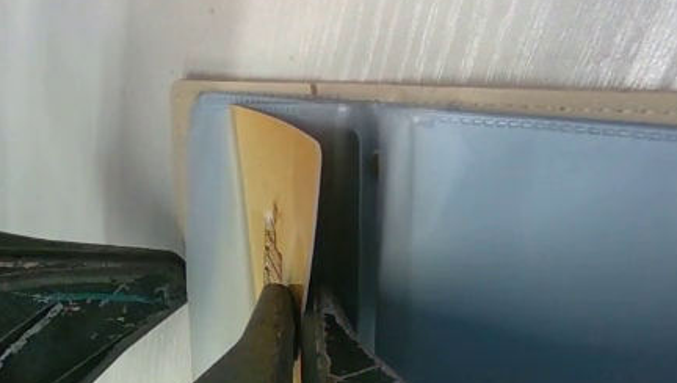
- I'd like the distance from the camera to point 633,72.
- 10.4 centimeters
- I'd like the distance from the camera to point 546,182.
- 11.3 centimeters
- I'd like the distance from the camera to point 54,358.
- 18.8 centimeters
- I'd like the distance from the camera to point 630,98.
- 10.4 centimeters
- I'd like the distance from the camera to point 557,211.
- 11.2 centimeters
